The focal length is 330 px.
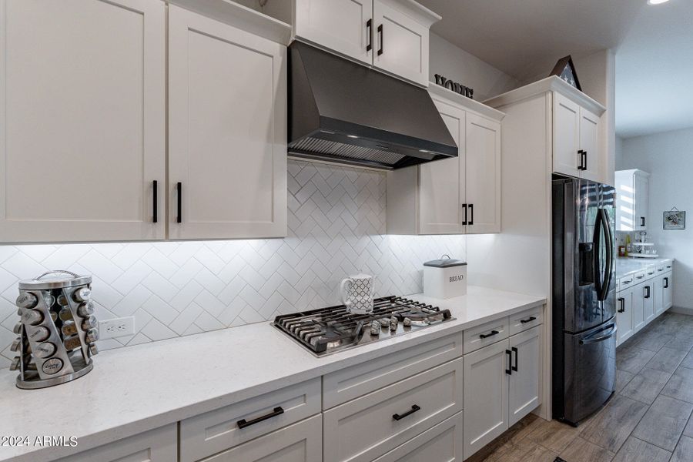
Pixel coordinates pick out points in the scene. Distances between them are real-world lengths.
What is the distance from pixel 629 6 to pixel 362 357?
2.91 metres

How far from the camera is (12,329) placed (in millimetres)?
1188

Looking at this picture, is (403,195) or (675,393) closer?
(403,195)

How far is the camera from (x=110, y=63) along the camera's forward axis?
1.09m

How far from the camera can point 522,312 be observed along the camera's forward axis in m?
2.17

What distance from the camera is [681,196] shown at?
17.1 ft

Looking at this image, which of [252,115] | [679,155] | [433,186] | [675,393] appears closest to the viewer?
[252,115]

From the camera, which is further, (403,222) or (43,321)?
(403,222)

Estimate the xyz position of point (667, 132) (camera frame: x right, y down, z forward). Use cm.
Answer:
(520, -159, 536)

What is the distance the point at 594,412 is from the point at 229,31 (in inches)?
132

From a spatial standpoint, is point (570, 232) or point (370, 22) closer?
point (370, 22)

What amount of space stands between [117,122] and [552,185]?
8.29 feet

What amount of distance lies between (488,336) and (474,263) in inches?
39.2

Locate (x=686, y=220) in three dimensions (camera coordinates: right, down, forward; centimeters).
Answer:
(532, -16, 517)

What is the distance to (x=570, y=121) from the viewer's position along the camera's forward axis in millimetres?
2480

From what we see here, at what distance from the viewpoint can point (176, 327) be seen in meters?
1.49

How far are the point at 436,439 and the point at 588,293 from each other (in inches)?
61.6

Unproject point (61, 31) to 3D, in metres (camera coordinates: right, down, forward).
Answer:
(-0.88, -0.62, 1.02)

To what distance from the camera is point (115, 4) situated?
1099 mm

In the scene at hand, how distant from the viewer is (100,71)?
3.54 ft

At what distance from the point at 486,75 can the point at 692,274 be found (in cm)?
508

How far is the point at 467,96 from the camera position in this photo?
7.89ft

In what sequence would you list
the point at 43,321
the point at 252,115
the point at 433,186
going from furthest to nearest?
the point at 433,186
the point at 252,115
the point at 43,321
